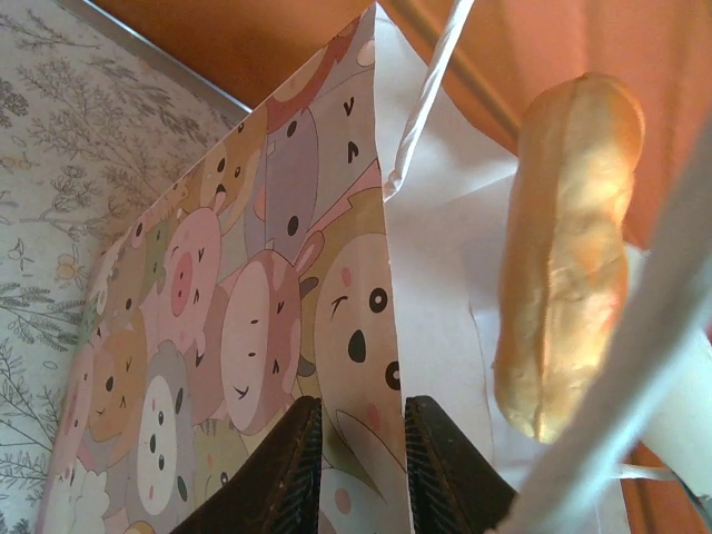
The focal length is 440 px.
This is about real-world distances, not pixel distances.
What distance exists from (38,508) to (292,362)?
229 mm

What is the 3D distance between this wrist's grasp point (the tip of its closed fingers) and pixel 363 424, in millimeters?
5

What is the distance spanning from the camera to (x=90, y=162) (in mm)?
320

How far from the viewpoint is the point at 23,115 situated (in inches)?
11.65

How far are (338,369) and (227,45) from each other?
40.8 cm

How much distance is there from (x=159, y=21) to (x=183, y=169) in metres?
0.146

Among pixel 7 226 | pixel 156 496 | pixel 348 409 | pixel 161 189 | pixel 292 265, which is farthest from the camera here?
pixel 161 189

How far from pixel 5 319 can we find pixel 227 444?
0.209 meters

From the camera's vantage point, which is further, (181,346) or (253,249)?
(181,346)

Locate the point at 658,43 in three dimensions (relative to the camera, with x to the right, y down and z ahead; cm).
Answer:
(28.6, -21.0, 40.7)

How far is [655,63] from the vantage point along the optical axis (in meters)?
0.426

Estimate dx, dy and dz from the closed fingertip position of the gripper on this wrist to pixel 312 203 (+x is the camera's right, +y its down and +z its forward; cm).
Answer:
(-1.5, -5.2, 3.8)

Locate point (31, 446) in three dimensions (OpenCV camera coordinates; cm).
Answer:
(-18.8, 10.5, 24.8)

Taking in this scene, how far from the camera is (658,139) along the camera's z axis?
0.512 meters

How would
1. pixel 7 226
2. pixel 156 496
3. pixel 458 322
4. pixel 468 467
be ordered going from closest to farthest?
pixel 468 467
pixel 156 496
pixel 458 322
pixel 7 226

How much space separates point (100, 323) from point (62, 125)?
0.165 meters

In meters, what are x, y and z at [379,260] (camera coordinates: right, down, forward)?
(0.006, -0.001, 0.109)

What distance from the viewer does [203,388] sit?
15.4 cm

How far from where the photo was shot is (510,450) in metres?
0.192

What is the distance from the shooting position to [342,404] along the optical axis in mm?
106

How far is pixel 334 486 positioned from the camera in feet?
0.335

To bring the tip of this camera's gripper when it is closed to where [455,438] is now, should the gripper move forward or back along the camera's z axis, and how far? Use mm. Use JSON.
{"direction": "back", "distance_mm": 26}

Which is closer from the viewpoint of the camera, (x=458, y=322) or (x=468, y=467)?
(x=468, y=467)

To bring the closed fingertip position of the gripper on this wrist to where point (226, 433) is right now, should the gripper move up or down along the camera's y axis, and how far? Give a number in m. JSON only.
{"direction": "down", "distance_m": 0.021}

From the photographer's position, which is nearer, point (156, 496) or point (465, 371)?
point (156, 496)

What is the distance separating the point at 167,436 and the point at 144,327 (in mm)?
61

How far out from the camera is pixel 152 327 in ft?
0.648
